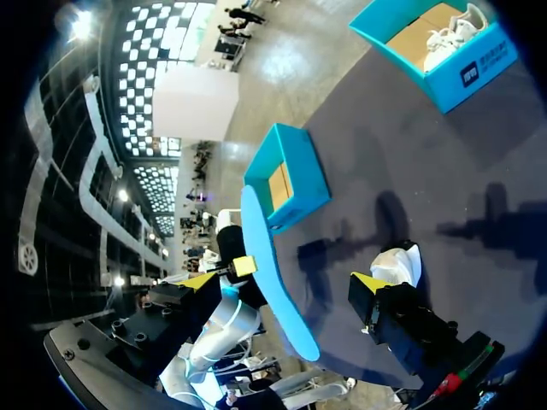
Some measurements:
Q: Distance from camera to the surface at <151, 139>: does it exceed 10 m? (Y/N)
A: N
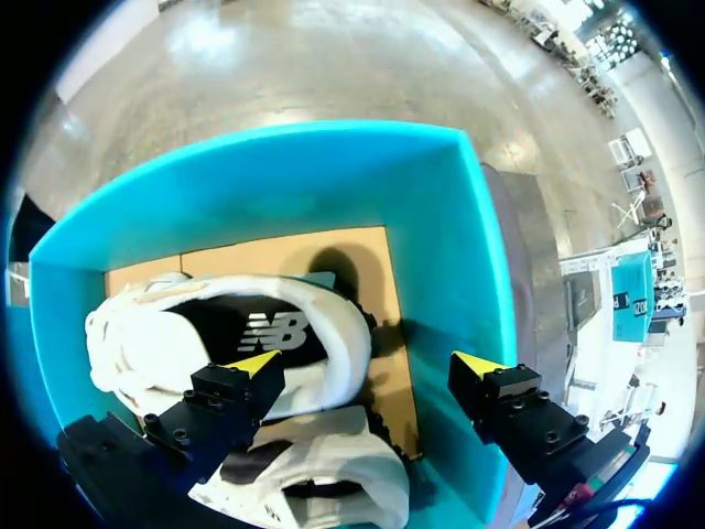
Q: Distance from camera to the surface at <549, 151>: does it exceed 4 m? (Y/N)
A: N
